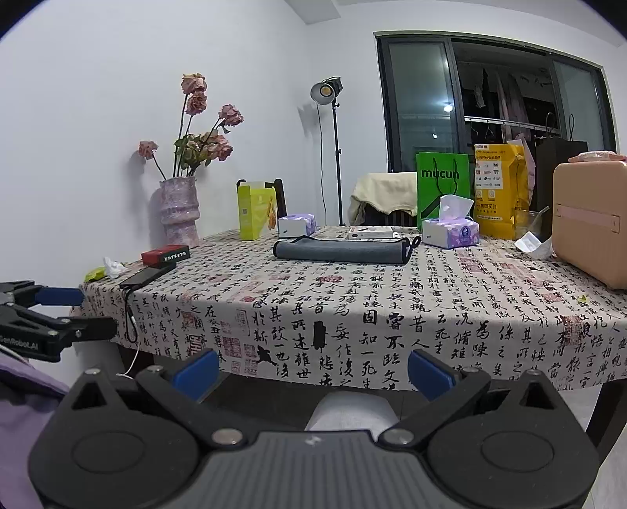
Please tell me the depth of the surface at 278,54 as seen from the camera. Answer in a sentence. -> In camera coordinates, the surface at 278,54 has a depth of 155.3 cm.
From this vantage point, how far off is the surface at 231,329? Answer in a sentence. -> From the lens, the surface at 231,329 is about 43.8 cm away.
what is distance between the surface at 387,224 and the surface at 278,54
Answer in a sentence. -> The surface at 278,54 lies at a distance from the surface at 387,224 of about 142.9 cm.
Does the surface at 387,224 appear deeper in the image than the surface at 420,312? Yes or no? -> Yes.
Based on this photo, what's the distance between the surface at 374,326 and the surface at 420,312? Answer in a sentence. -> A straight line from the surface at 374,326 to the surface at 420,312 would be 6.1 cm long.
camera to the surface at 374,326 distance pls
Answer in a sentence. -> The surface at 374,326 has a depth from the camera of 36.3 cm.
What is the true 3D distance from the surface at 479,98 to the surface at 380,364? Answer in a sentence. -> The surface at 380,364 lies at a distance from the surface at 479,98 of about 379.0 cm.
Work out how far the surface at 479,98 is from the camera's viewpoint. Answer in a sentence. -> As far as I can tell, the surface at 479,98 is 263.5 cm from the camera.
